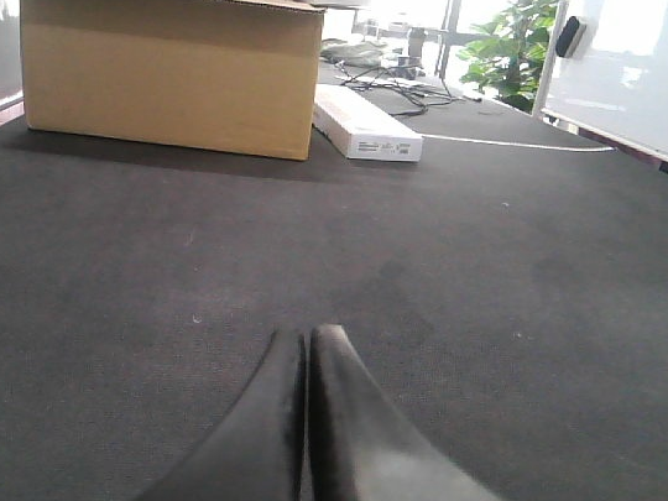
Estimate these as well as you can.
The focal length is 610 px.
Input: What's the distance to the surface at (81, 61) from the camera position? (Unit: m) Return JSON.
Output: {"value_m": 0.899}
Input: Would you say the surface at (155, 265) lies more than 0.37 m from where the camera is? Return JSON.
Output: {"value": true}
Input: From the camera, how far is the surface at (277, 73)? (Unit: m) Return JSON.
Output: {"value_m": 0.929}
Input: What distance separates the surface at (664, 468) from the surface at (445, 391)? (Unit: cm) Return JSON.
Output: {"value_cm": 14.0}
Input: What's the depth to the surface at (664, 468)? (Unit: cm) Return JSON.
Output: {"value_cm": 40.4}
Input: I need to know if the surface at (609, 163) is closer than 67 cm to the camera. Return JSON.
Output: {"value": false}
